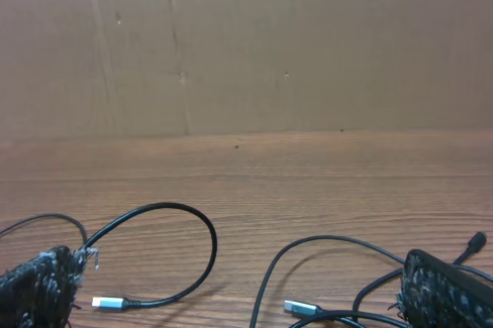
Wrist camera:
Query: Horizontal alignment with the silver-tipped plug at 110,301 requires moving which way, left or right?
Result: Left
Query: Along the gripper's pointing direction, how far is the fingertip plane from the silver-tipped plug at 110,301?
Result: About 13.9 centimeters
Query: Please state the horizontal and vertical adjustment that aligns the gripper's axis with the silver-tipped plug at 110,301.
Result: 12.3 centimeters to the left, 18.3 centimeters down
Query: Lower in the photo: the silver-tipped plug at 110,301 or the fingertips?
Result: The silver-tipped plug at 110,301
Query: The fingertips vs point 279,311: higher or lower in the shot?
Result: Higher
